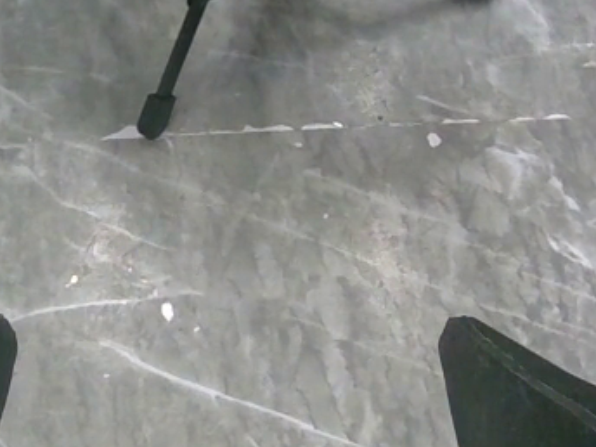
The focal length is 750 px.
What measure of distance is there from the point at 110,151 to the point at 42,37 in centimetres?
7.4

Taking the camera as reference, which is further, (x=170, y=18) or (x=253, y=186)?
(x=170, y=18)

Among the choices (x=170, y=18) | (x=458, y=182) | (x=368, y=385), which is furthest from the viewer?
(x=170, y=18)

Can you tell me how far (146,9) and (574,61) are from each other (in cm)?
20.7

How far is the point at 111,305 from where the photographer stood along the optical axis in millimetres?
330

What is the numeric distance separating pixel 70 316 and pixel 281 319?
0.310 ft

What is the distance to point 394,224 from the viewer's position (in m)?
0.337

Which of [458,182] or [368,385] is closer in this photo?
[368,385]

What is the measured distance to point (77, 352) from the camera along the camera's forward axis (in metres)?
0.324

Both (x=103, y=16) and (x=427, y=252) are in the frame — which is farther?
(x=103, y=16)

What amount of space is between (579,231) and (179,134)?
0.185 m

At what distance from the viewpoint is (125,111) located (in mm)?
358

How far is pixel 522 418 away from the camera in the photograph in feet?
0.356

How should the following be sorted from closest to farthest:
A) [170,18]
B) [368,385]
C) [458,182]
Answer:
[368,385] < [458,182] < [170,18]

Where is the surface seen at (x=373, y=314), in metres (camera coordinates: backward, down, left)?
(-0.325, 0.039, -0.032)

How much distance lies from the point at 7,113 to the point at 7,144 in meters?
0.017

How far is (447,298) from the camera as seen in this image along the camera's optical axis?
1.070 feet

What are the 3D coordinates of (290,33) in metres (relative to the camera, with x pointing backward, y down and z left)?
(-0.367, -0.092, 0.005)

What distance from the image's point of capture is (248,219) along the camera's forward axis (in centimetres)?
34.0

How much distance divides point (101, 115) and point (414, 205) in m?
0.154

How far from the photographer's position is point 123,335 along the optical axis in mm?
325

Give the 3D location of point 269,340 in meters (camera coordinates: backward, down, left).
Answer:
(-0.323, 0.050, 0.013)

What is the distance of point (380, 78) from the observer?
35.8 cm
